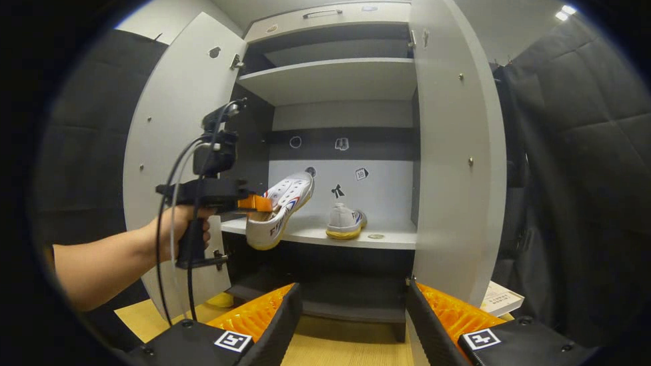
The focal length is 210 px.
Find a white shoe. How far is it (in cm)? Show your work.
Location: (348, 221)
Endpoints: (329, 217), (360, 230)
Apparent size = √((360 - 329)² + (230 - 217)²) = 34 px
Actual size ≈ 6.7 cm
Distance from the camera = focal length · actual size / apparent size = 210 · 6.7 / 34 = 41.4 cm
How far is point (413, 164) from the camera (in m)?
0.650
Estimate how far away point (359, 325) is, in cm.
47.6
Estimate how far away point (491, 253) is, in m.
0.135
